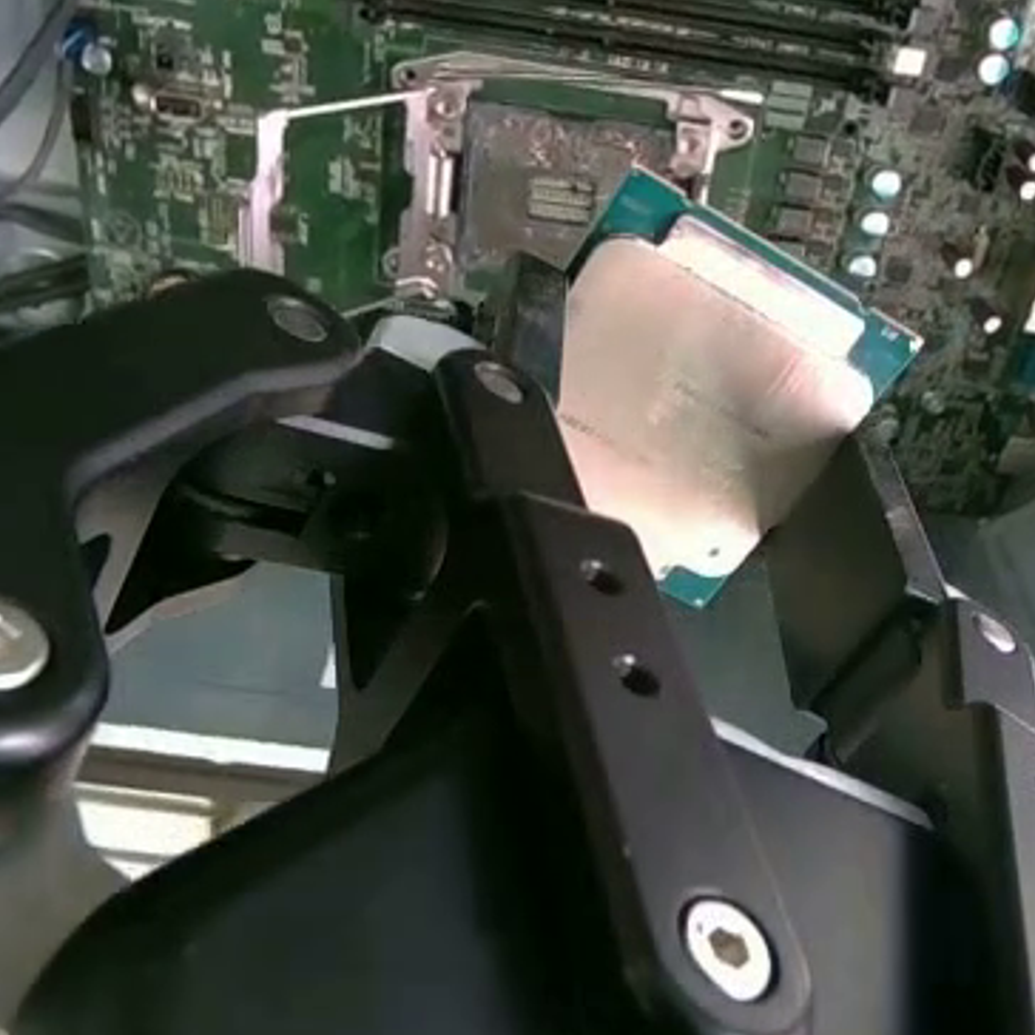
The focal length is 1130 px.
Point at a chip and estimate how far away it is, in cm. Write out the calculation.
Location: (715, 390)
Opposite edges: (563, 315), (815, 479)
Size in pixels = sqrt((815 - 563)^2 + (479 - 315)^2) = 301 px
True size ≈ 4.1 cm
Depth = focal length * true size / size in pixels = 1130 * 4.1 / 301 = 15.4 cm
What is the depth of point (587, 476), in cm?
15.4
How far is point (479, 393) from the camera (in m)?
0.107
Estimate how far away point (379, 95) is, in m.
0.319
